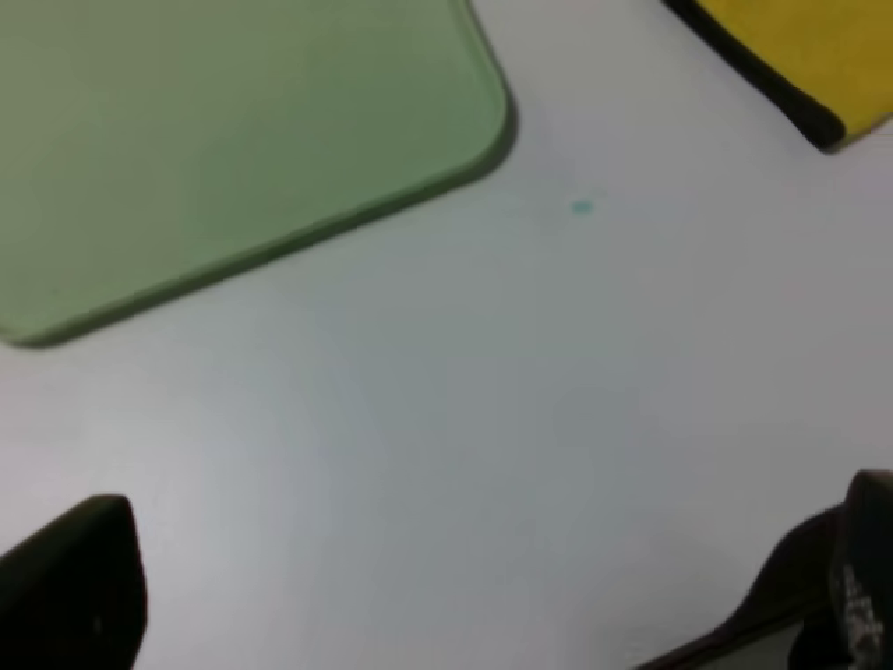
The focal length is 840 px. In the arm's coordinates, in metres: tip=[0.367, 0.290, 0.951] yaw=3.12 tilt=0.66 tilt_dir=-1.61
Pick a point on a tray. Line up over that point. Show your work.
Tray: pixel (211, 140)
Spot straight below the gripper: (453, 555)
Offset right in the picture ≈ -0.110 m
Offset up in the picture ≈ 0.188 m
Picture right, in the arm's axes = (cos(yaw), sin(yaw)) = (cos(3.12), sin(3.12)) = (-1.000, 0.022)
Picture up, in the arm's axes = (-sin(yaw), cos(yaw)) = (-0.022, -1.000)
Move = offset right * picture right + offset up * picture up = -0.110 * (-1.000, 0.022) + 0.188 * (-0.022, -1.000) = (0.106, -0.190) m
Target = tip + move = (0.367, 0.290) + (0.106, -0.190) = (0.473, 0.100) m
Length of the move = sqrt(0.106^2 + (-0.190)^2) = 0.218 m
Lined up to begin with (within 0.02 m)? 0.218 >= 0.02, so no
